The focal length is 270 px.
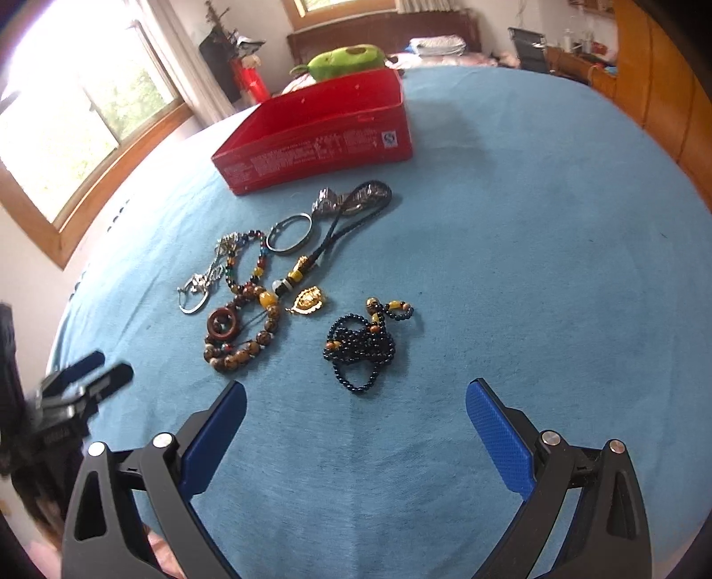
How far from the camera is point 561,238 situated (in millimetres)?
179

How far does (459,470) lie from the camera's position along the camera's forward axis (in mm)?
128

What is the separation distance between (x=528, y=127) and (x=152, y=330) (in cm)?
55.3

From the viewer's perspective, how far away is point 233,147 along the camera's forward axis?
1.064ft

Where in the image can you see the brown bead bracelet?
[243, 339]

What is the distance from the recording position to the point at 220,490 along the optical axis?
150mm

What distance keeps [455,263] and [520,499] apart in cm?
16.9

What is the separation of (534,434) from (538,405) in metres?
0.086

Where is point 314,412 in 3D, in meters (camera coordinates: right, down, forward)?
(-0.027, 0.070, 0.167)

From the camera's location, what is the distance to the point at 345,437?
0.155 meters

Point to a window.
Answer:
(76, 116)

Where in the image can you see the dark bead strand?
(363, 345)

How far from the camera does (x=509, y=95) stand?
332 millimetres

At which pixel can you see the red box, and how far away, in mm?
(321, 138), 257 mm

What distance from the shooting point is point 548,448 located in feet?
0.191

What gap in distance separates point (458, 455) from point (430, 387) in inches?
1.80

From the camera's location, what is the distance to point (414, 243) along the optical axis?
0.212m

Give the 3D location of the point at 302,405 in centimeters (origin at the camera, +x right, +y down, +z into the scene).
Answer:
(-3.5, 6.7, 17.2)

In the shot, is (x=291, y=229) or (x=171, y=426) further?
(x=291, y=229)

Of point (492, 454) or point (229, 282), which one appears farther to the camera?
point (229, 282)

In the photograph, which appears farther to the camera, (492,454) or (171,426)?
(171,426)
